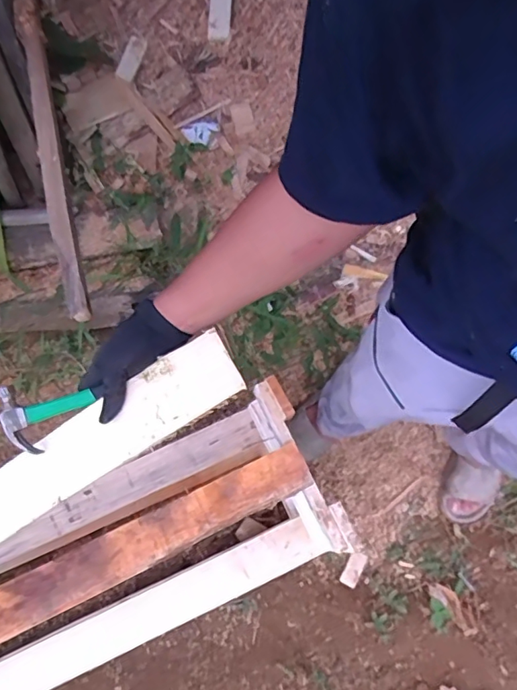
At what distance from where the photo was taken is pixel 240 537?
4.261 ft

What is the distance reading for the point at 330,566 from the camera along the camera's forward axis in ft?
4.330

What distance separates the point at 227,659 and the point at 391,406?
83.1cm

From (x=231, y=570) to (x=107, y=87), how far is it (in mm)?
1121

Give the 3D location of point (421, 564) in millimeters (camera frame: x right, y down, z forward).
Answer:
(385, 533, 1318)

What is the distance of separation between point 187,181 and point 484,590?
117.7cm

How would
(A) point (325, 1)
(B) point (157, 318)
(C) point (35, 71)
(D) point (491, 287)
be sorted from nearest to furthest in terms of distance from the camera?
(A) point (325, 1) < (D) point (491, 287) < (B) point (157, 318) < (C) point (35, 71)

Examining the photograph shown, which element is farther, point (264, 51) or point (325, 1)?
point (264, 51)

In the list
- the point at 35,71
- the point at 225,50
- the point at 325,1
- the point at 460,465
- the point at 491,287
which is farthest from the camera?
the point at 460,465

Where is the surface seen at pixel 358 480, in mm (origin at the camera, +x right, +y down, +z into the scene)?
(251, 354, 1403)

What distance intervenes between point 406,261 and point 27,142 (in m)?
0.875

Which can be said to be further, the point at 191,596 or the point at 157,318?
the point at 191,596

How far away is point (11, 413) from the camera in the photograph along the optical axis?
2.054 ft

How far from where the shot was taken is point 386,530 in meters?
1.360

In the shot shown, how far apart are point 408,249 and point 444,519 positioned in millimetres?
976

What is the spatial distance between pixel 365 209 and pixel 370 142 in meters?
0.087

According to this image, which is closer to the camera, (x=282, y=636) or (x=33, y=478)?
(x=33, y=478)

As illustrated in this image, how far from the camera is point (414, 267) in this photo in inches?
23.74

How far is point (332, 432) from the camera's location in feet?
4.182

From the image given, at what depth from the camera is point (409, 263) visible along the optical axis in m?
0.619

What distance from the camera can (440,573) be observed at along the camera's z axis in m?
1.302

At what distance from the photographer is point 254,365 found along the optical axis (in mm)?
1380

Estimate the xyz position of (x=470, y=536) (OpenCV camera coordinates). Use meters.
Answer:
(0.506, 0.469, 1.346)
